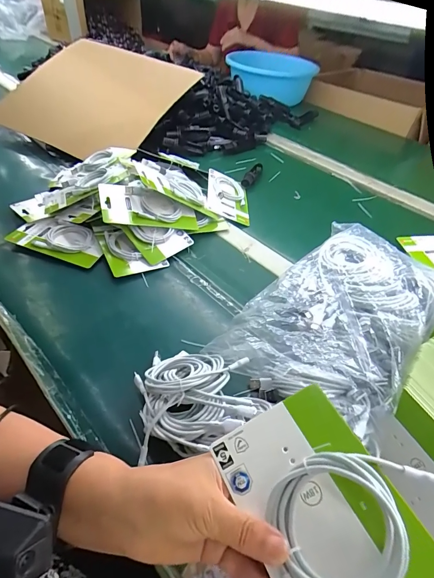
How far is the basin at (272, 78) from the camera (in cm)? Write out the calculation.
Edge pixels: (225, 59), (309, 86)
Physical span ~ 33.1 cm
Span in pixels = sqrt((309 - 225)**2 + (86 - 59)**2) = 88 px
Focal length ~ 340 px
Distance from the camera = focal length * physical span / span in pixels = 340 * 33.1 / 88 = 127.9 cm
